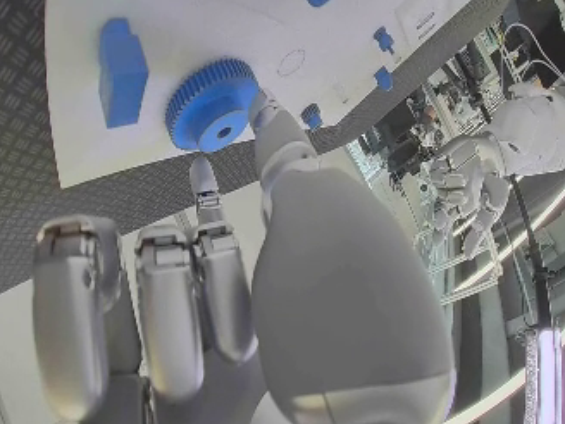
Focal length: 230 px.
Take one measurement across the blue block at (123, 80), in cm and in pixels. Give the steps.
True span ≈ 3.1 cm
Endpoints: (120, 17), (126, 124)
Span in pixels = √((126 - 120)² + (124 - 17)²) = 107 px
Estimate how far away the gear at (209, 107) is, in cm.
12.3
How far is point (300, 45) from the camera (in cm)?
14.1
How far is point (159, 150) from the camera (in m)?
0.155
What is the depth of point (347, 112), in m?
0.381
